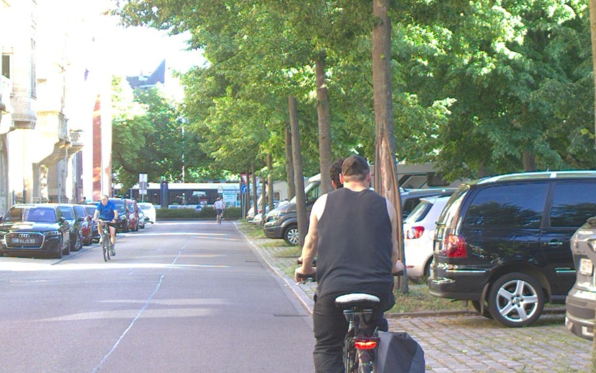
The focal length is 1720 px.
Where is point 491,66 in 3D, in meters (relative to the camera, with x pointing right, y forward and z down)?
(4.58, 41.23, -2.83)

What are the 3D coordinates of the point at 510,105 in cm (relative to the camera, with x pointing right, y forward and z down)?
(568, 4646, -214)

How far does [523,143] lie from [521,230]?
23537 millimetres

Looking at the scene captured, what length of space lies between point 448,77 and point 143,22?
21.2 m

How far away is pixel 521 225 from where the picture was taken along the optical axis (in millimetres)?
19749

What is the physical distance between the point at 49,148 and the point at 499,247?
55610 mm

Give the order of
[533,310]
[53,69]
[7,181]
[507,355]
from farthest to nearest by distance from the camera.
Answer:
[53,69] > [7,181] > [533,310] > [507,355]

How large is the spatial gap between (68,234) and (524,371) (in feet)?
110

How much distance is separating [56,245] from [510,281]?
2906cm

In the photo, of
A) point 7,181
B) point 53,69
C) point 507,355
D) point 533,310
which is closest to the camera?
point 507,355

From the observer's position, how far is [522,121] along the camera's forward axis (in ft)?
142

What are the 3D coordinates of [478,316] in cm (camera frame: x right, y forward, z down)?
(222, 2137, 160)

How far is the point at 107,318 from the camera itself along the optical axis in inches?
854

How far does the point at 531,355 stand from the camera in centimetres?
1596

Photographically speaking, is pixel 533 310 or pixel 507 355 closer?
pixel 507 355

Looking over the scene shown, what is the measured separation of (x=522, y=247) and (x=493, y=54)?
73.9 feet

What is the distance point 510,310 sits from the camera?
1975 centimetres

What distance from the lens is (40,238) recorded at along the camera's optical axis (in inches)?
1836

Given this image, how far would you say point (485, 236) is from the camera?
1973 cm

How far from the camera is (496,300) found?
21.1m

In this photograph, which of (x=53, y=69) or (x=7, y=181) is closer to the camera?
(x=7, y=181)

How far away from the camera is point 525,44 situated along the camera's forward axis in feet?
139
